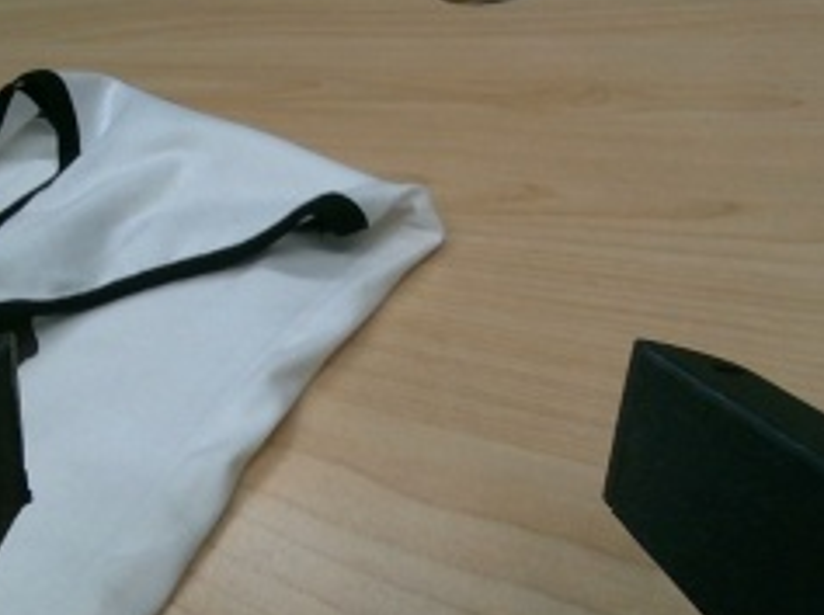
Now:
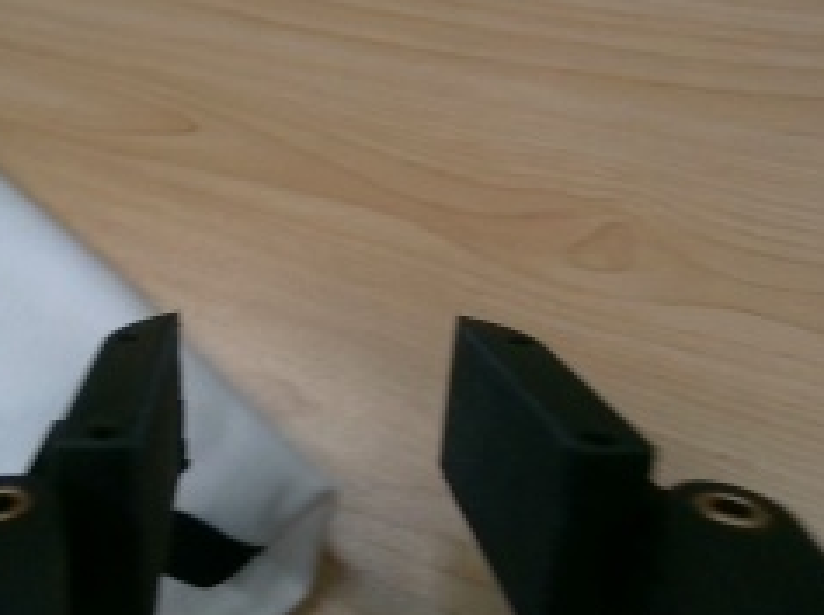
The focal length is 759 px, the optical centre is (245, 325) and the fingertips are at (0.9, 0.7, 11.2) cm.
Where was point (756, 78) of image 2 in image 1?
[673, 17]
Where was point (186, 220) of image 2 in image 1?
[324, 121]
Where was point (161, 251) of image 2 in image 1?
[314, 136]
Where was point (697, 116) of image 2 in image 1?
[639, 37]
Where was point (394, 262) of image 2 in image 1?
[463, 119]
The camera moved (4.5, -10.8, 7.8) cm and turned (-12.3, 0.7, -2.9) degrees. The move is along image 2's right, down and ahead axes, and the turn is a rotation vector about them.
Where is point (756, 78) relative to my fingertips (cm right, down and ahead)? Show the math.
Match in image 1: (673, 17)
Lens distortion: small
Corrected for the turn = (673, 17) rotated by (12.3, -0.7, 2.9) degrees = (732, -165)
Disparity in y = -165 - 78 = -243 px
Pixels from centre = -165 - 325 = -490 px
Depth = (focal length * move down - pixels from centre * move ahead) / disparity = (759 * (-10.8) - (-490) * 7.8) / (-243) = (-8197.2 - (-3822)) / (-243) = -4375.2 / (-243) = 18.0 cm
Right of the camera ~ 12.3 cm
Down from the camera ~ -6.0 cm
Offset = (right, down, depth) - fingertips = (12.3, -6.0, 18.0) - (0.9, 0.7, 11.2) = (11.4, -6.7, 6.8) cm
Between the fingers? no
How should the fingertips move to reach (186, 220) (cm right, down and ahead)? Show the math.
Match in image 1: (324, 121)
Lens distortion: small
Corrected for the turn = (324, 121) rotated by (12.3, -0.7, 2.9) degrees = (336, -62)
Disparity in y = -62 - 220 = -282 px
Pixels from centre = -62 - 325 = -387 px
Depth = (focal length * move down - pixels from centre * move ahead) / disparity = (759 * (-10.8) - (-387) * 7.8) / (-282) = (-8197.2 - (-3018.6)) / (-282) = -5178.6 / (-282) = 18.4 cm
Right of the camera = (x - centre x) * depth / focal length = (186 - 245) * 18.4 / 759 = -1.4 cm
Down from the camera = (y - centre y) * depth / focal length = (220 - 325) * 18.4 / 759 = -2.5 cm
Offset = (right, down, depth) - fingertips = (-1.4, -2.5, 18.4) - (0.9, 0.7, 11.2) = (-2.3, -3.2, 7.2) cm
Between the fingers? no
